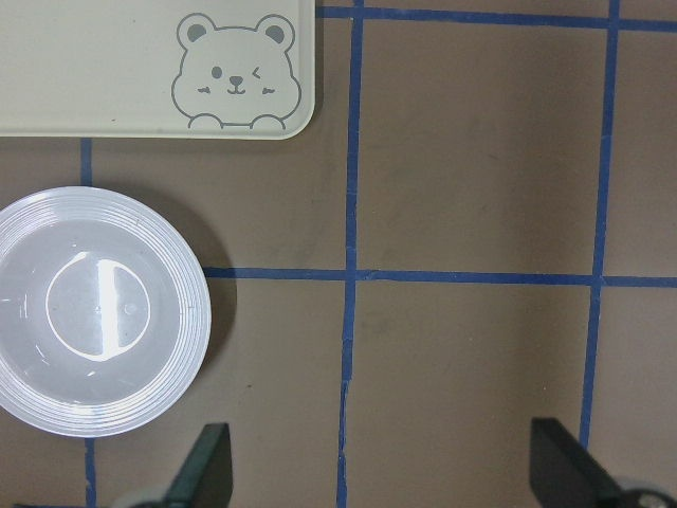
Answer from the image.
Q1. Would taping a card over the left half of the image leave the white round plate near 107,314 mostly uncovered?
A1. no

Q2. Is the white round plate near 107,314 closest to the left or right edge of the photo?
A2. left

